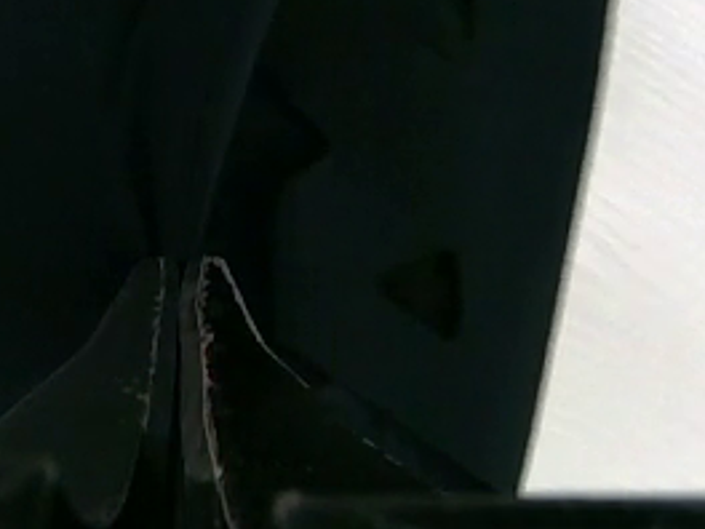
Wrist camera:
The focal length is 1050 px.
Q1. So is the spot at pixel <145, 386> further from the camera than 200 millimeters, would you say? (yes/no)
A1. no

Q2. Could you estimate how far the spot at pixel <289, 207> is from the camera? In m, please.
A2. 0.269

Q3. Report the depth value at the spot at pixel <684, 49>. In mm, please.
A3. 260

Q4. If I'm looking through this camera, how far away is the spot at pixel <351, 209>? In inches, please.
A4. 10.7

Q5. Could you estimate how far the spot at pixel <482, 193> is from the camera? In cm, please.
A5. 27.3

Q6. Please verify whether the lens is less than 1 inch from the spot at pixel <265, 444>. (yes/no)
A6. no

